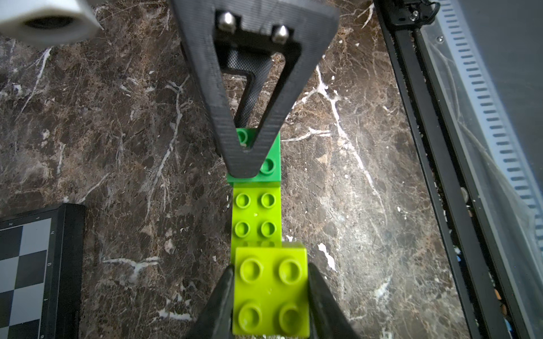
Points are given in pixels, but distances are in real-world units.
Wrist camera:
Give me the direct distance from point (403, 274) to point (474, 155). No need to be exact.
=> Roughly 17 cm
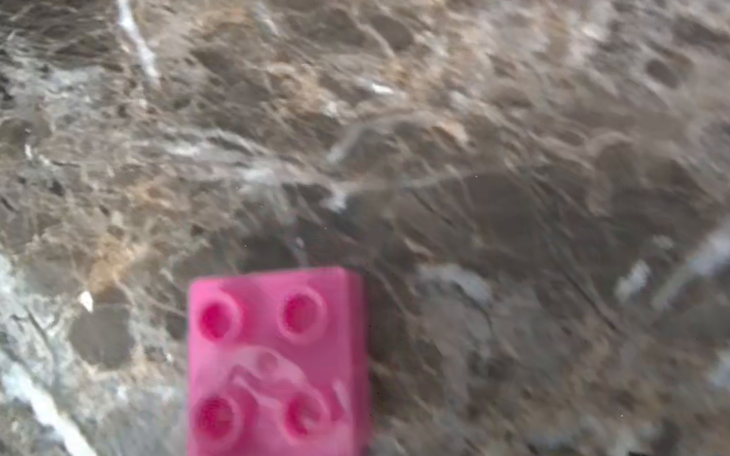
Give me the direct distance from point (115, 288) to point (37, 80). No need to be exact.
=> Roughly 6 cm
